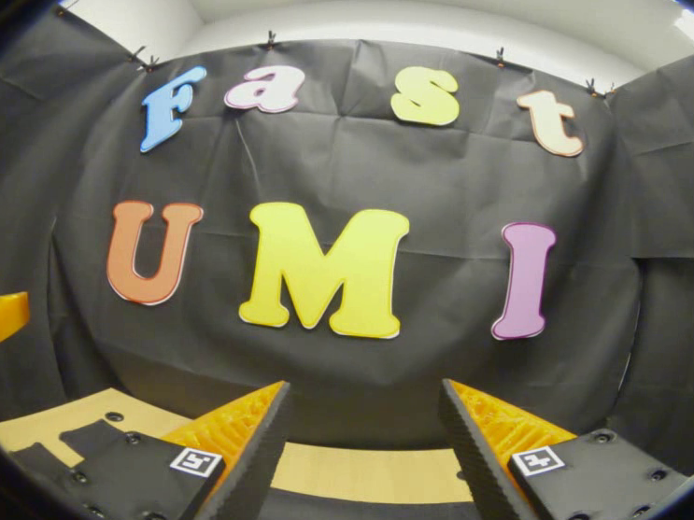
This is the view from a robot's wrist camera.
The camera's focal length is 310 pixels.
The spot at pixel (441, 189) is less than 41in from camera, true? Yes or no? Yes
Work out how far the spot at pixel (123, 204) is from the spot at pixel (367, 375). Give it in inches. About 30.4in
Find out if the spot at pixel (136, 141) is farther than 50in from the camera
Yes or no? No
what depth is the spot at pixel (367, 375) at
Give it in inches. About 22.4in
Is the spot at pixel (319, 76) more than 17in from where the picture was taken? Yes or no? Yes
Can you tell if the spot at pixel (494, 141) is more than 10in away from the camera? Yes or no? Yes
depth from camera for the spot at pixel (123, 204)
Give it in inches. About 24.4in
